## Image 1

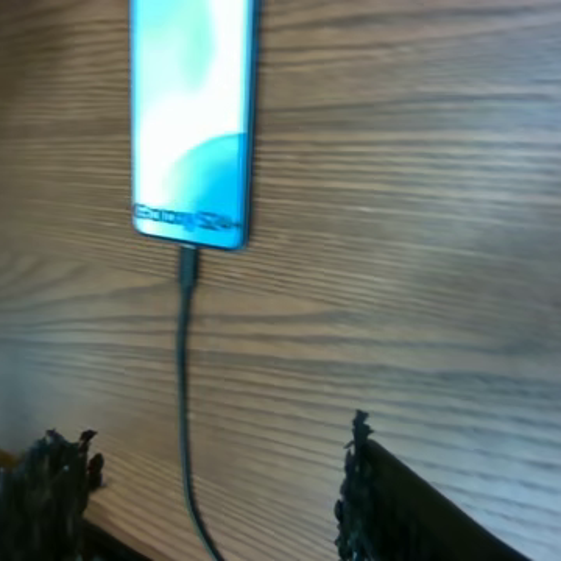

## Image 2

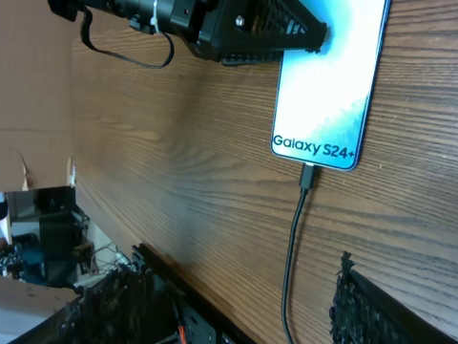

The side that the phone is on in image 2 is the right.
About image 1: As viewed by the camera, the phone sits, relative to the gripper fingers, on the left.
